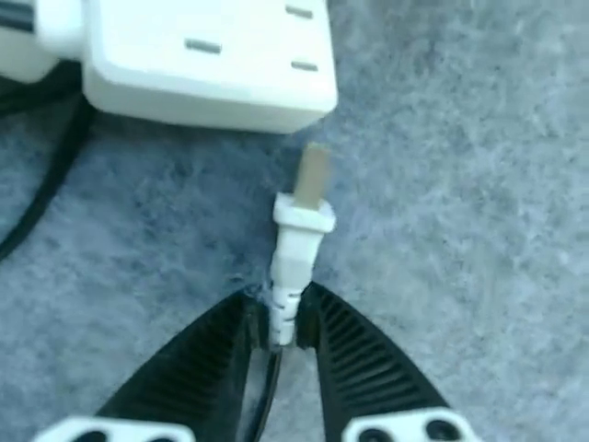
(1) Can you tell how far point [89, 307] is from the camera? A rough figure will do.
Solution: 124 mm
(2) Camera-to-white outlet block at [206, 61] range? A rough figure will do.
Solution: 83 mm
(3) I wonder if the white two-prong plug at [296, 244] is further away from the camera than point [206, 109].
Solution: yep
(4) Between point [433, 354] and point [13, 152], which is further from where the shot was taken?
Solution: point [433, 354]
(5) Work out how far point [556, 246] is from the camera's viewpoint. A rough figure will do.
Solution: 133 mm
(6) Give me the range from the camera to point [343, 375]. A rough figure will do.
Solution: 92 mm
